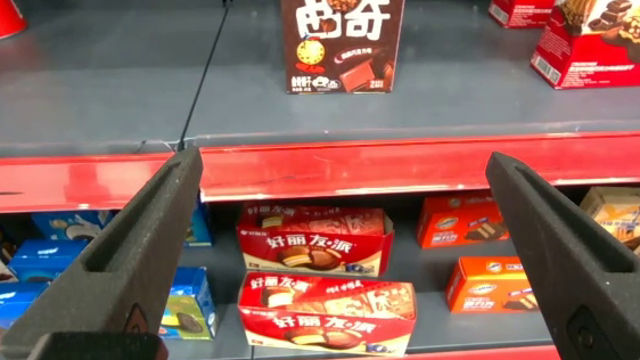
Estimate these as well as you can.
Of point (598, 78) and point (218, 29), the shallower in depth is point (598, 78).
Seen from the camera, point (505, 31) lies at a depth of 16.7in.
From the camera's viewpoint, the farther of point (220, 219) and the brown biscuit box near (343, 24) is point (220, 219).
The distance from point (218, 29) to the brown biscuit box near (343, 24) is 8.7in.
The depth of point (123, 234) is 3.4in.
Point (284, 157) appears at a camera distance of 10.9in.
